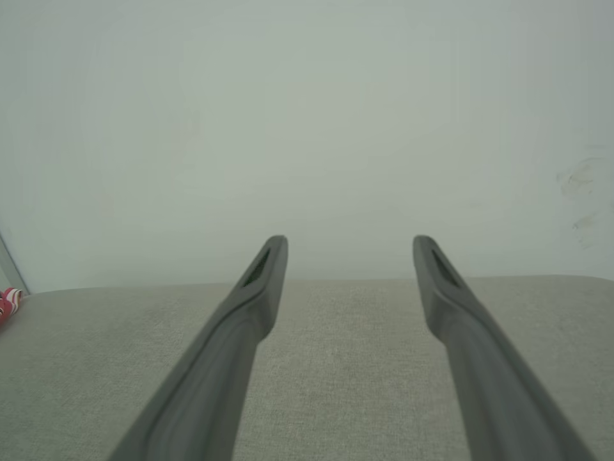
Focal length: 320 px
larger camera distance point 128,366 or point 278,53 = point 278,53
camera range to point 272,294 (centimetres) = 9.0
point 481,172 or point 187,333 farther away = point 481,172
